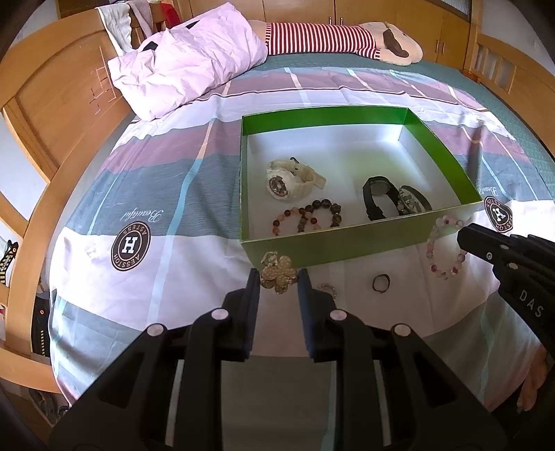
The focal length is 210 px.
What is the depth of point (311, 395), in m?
0.149
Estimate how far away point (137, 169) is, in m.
0.358
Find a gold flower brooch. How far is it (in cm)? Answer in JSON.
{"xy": [278, 272], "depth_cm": 13.0}
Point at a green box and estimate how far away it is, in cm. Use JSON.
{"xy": [329, 241], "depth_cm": 18.1}
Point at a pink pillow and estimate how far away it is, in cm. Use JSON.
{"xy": [187, 58], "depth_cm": 44.1}
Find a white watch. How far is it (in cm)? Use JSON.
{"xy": [291, 178], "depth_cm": 24.8}
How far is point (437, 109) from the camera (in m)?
0.413
